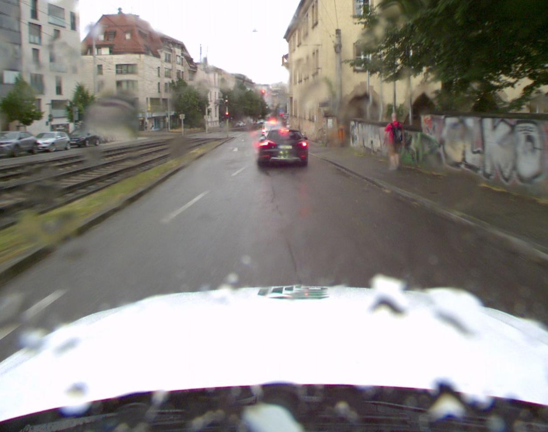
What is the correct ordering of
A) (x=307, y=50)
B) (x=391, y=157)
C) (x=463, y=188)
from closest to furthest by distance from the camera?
(x=463, y=188)
(x=391, y=157)
(x=307, y=50)

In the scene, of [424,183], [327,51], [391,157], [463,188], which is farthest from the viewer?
[327,51]

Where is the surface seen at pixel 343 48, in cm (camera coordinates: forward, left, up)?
(2895, -510, 1190)

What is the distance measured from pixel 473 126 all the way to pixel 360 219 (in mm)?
4304

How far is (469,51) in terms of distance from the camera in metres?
9.17

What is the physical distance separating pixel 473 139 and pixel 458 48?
224 centimetres

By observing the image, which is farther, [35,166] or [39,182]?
[35,166]

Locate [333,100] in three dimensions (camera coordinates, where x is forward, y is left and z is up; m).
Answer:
(29.87, -4.40, 8.24)

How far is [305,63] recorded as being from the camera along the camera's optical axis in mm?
39016

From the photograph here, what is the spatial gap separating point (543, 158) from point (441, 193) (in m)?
2.39

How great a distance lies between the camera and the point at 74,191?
10534 mm

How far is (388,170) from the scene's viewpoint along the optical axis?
1376 centimetres

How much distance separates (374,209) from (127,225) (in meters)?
4.48

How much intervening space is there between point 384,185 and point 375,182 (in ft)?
2.02

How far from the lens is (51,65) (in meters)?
50.2

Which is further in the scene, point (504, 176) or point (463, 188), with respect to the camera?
point (463, 188)

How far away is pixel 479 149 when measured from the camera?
970 centimetres

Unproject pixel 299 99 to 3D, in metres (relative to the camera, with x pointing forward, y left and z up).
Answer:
(45.30, -2.83, 12.54)

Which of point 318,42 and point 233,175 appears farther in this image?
point 318,42

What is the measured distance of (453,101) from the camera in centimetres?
1237

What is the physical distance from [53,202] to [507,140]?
9.59m

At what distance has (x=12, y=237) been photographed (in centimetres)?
592

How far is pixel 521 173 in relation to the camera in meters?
8.23
